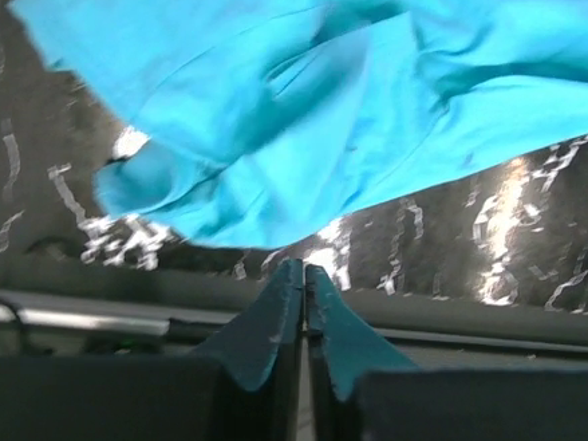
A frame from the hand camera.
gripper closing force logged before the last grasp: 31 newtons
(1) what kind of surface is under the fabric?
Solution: a dark, shiny marble-look surface with white veins
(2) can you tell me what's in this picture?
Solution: a crumpled bright blue cloth lies on a dark, white-veined surface, with a dark gripper at the bottom and a metal bar running along the near edge.
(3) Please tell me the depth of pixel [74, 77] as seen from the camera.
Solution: 31.7 cm.
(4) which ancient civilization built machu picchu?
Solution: the inca
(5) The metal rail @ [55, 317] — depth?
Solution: 37.1 cm.
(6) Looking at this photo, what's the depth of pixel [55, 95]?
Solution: 32.0 cm.
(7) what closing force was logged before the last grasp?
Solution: 31 newtons
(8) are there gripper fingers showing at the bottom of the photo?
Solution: yes, there are
